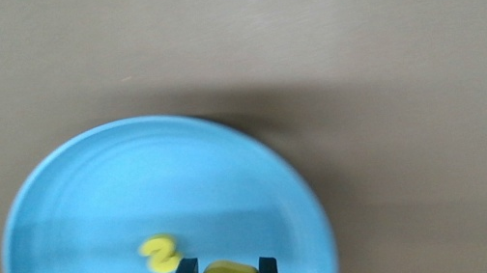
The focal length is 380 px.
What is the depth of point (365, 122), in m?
0.22
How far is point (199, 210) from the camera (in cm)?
23.2
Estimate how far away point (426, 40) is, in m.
0.21
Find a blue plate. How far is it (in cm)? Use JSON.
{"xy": [134, 179], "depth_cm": 22.8}
